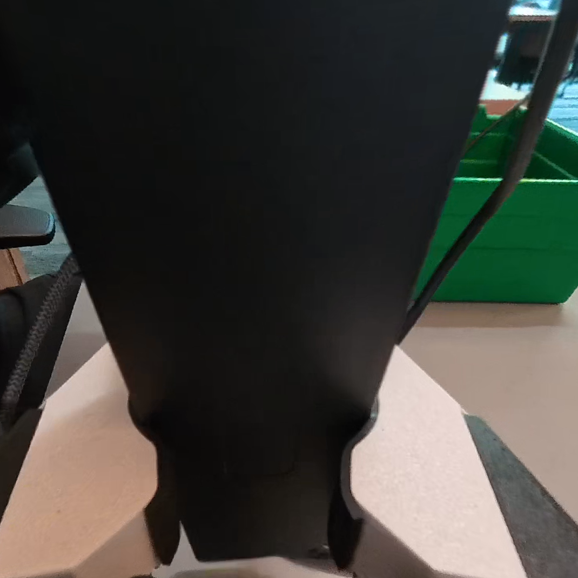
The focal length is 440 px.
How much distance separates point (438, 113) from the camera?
5.2 centimetres

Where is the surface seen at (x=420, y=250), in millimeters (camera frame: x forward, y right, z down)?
(63, 18, -4)

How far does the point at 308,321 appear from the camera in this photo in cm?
6.8

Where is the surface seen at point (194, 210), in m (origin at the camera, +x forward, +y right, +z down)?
(0.055, -0.012, -0.009)

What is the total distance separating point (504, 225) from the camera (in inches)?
12.63

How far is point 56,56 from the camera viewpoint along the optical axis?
0.044 metres

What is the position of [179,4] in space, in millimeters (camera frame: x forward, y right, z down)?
(44, -11, -26)

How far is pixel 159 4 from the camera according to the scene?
4.4cm

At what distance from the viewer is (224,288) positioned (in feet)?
0.206

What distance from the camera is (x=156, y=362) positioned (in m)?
0.071

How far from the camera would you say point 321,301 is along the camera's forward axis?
0.067m

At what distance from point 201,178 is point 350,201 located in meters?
0.019

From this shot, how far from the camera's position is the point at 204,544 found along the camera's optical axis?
4.06 inches
